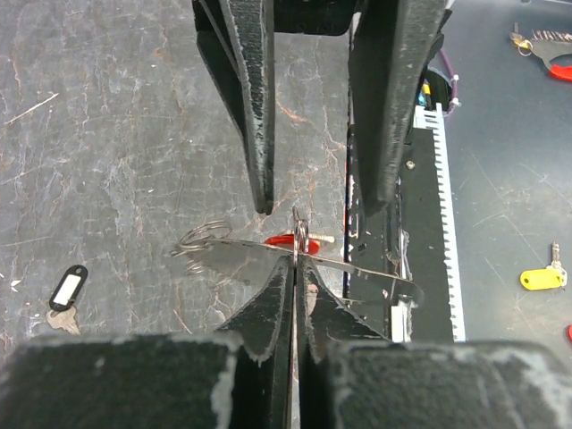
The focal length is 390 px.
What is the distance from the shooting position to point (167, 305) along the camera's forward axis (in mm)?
392

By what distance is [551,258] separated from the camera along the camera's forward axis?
44.4 centimetres

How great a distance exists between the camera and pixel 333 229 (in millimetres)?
442

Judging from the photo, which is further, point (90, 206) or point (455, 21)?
point (455, 21)

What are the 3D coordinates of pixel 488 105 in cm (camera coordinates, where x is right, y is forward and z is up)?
(28.9, 54.0, 15.7)

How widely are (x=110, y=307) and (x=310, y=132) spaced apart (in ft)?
0.999

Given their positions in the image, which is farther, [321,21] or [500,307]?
[500,307]

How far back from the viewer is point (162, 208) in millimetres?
436

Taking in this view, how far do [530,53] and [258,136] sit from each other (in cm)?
66.4

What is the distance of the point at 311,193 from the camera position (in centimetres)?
45.8

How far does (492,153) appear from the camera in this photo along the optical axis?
1.653 feet

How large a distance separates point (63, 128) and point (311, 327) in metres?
0.490

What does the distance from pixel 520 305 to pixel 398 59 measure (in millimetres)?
412

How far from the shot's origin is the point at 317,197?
1.498 ft

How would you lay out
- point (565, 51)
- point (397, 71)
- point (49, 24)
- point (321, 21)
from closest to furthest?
point (397, 71), point (321, 21), point (49, 24), point (565, 51)

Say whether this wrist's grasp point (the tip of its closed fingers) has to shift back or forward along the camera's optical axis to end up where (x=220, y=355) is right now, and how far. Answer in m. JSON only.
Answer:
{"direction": "back", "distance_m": 0.115}

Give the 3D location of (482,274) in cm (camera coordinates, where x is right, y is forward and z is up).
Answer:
(22.3, 43.0, -6.9)

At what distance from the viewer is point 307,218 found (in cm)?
44.4

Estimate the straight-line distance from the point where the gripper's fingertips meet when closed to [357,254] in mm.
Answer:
293

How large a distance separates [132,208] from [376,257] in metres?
0.277

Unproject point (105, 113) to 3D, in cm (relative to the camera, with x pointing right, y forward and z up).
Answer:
(-22.2, 48.3, 12.4)

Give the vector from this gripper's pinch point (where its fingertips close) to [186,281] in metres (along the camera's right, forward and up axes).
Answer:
(-0.107, 0.255, -0.050)

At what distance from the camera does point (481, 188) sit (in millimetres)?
478

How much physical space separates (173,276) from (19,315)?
0.147 meters

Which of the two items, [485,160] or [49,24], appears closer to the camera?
[485,160]

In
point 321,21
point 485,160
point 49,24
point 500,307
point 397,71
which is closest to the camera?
point 397,71

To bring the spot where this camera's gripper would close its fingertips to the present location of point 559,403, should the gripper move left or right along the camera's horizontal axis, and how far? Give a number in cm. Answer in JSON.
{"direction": "right", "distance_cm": 1.8}
